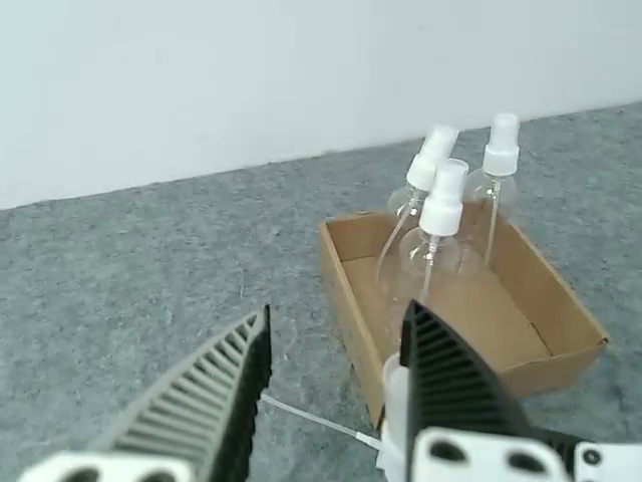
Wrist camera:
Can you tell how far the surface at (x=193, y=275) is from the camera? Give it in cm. approx. 39.8 cm
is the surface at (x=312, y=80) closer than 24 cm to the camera no
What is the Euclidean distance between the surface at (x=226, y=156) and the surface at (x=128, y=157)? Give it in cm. approx. 9.9 cm
